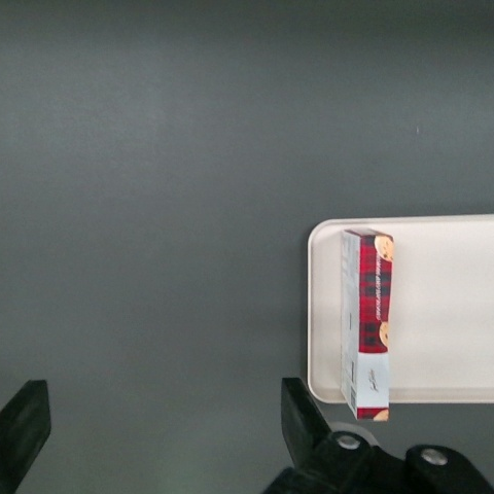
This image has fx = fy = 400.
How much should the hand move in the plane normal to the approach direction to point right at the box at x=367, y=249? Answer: Right by 222 millimetres, up by 5 millimetres
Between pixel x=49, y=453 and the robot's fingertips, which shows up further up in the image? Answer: The robot's fingertips
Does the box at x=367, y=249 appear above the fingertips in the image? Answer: Yes
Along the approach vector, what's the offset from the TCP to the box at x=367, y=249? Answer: 309 millimetres
